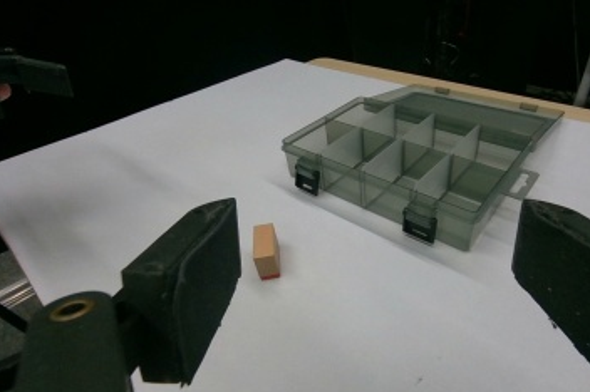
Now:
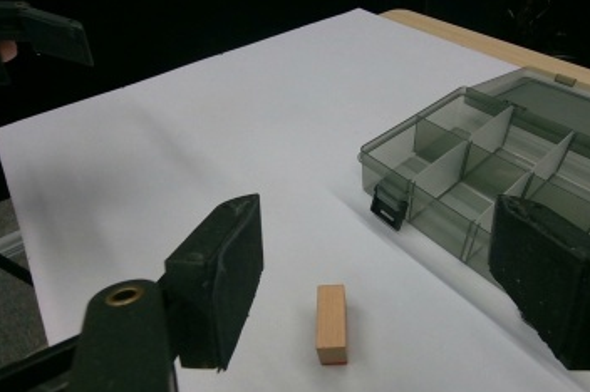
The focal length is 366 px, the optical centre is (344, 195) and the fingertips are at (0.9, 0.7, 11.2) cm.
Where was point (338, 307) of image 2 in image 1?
[269, 235]
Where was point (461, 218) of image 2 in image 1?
[353, 171]
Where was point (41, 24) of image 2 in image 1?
[32, 68]
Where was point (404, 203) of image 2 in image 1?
[317, 172]
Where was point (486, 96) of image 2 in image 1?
[380, 102]
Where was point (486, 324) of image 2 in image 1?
[383, 242]
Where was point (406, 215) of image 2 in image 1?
[320, 182]
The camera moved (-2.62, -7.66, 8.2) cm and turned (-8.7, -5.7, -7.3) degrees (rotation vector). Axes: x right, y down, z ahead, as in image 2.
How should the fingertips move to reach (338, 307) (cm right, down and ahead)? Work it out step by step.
Same point in image 1: (269, 235)
Lens distortion: small
Without the rotation = (269, 235) rotated by (8.7, 5.7, 7.3) degrees = (306, 172)
Parallax in y = 172 − 307 = -135 px
Pixels from centre = 172 − 195 = -23 px
Depth = (focal length × move down − pixels from centre × move ahead) / parallax = (366 × (-7.66) − (-23) × 8.2) / (-135) = (-2803.56 − (-188.6)) / (-135) = -2614.96 / (-135) = 19.4 cm
Right of the camera = (x − centre x) × depth / focal length = (338 − 344) × 19.4 / 366 = -0.3 cm
Down from the camera = (y − centre y) × depth / focal length = (307 − 195) × 19.4 / 366 = 5.9 cm
From the fingertips = (right, down, depth) − fingertips = (-0.3, 5.9, 19.4) − (0.9, 0.7, 11.2) = (-1.2, 5.2, 8.2) cm
Would closing now pinch that exact spot? no
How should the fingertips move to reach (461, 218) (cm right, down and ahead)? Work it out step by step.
Same point in image 1: (353, 171)
Lens distortion: small
Without the rotation = (353, 171) rotated by (8.7, 5.7, 7.3) degrees = (397, 118)
Parallax in y = 118 − 218 = -100 px
Pixels from centre = 118 − 195 = -77 px
Depth = (focal length × move down − pixels from centre × move ahead) / parallax = (366 × (-7.66) − (-77) × 8.2) / (-100) = (-2803.56 − (-631.4)) / (-100) = -2172.16 / (-100) = 21.7 cm
Right of the camera = (x − centre x) × depth / focal length = (461 − 344) × 21.7 / 366 = 6.9 cm
Down from the camera = (y − centre y) × depth / focal length = (218 − 195) × 21.7 / 366 = 1.4 cm
From the fingertips = (right, down, depth) − fingertips = (6.9, 1.4, 21.7) − (0.9, 0.7, 11.2) = (6.0, 0.7, 10.5) cm
Would closing now pinch that exact spot? no
